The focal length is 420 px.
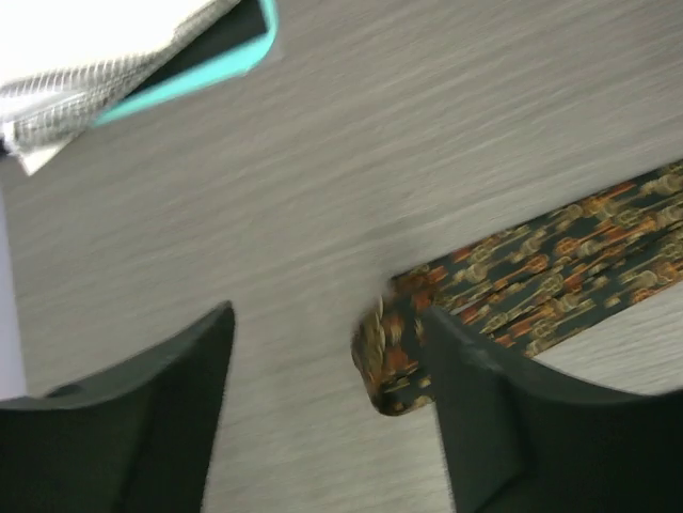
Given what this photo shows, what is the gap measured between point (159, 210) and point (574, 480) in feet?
1.078

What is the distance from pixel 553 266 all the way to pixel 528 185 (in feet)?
0.175

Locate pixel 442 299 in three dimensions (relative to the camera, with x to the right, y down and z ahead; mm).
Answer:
(62, 25, 260)

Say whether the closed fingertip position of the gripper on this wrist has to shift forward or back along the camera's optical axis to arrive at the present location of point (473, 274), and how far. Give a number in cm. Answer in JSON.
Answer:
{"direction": "forward", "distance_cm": 11.0}

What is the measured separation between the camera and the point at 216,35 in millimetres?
333

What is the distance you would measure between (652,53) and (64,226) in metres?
0.445

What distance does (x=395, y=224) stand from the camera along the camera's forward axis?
0.280 m

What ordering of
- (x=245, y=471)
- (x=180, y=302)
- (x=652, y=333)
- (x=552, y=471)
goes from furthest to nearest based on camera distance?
(x=180, y=302), (x=245, y=471), (x=652, y=333), (x=552, y=471)

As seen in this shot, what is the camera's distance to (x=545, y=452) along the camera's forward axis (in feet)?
0.207

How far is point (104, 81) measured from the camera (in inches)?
13.57

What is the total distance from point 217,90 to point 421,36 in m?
0.160

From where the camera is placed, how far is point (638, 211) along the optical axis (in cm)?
23.8

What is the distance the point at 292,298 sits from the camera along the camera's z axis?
29.0cm

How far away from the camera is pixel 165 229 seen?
12.76 inches

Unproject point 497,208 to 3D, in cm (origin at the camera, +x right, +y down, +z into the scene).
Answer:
(9.8, -3.2, 26.4)

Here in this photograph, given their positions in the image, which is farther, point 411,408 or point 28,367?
point 28,367

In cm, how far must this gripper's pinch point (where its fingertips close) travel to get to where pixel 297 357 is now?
14.5

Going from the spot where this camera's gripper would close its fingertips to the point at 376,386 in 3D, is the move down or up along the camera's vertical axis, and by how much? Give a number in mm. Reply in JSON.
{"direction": "down", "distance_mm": 59}

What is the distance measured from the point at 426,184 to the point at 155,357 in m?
0.221

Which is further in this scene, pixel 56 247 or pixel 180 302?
pixel 56 247

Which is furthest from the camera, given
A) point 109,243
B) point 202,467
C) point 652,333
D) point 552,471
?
point 109,243

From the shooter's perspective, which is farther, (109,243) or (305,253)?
(109,243)

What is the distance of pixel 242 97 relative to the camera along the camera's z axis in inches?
12.69

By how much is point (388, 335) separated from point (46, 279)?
29.2 cm

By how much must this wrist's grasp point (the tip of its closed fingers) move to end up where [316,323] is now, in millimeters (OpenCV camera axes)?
(-14, 25, 134)

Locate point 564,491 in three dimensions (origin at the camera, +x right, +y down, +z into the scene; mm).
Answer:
(34, 35, 63)

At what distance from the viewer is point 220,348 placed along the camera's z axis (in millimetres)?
123
